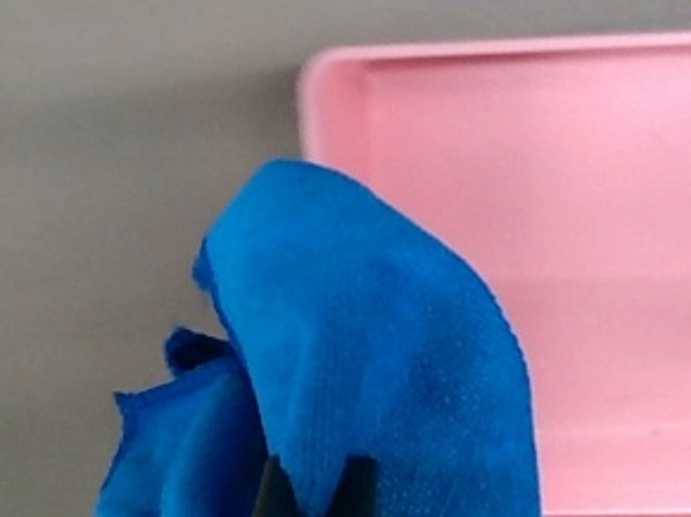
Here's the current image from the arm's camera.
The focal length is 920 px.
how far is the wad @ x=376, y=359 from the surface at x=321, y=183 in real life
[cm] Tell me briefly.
Somewhere around 4.4cm.

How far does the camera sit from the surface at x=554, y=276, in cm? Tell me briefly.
Looks like 40.5cm.

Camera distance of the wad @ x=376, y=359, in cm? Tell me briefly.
About 16.0cm.

